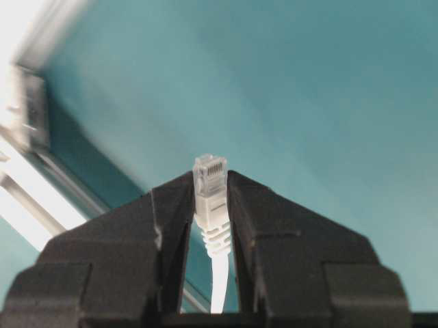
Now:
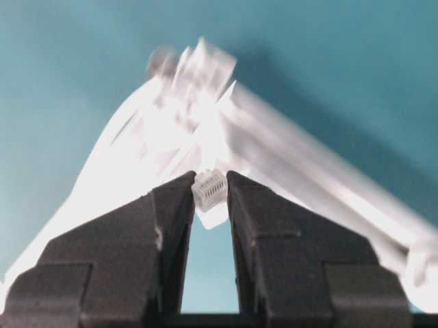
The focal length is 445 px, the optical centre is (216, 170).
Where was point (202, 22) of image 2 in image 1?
out of view
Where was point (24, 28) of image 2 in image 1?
out of view
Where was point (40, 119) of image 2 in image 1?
out of view
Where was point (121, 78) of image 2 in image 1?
out of view
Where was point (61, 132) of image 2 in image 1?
out of view
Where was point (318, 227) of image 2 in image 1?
on the gripper
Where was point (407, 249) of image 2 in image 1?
out of view
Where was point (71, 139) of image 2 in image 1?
out of view
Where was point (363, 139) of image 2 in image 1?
out of view
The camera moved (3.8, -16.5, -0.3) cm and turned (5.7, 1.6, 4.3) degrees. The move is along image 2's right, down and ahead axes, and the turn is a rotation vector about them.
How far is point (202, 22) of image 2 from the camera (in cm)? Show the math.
Same point in image 1: out of view, so can't triangulate
Depth by eye ~ 23.4 cm
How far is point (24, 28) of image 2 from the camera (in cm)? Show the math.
Same point in image 1: out of view, so can't triangulate
Depth by eye ~ 25.1 cm
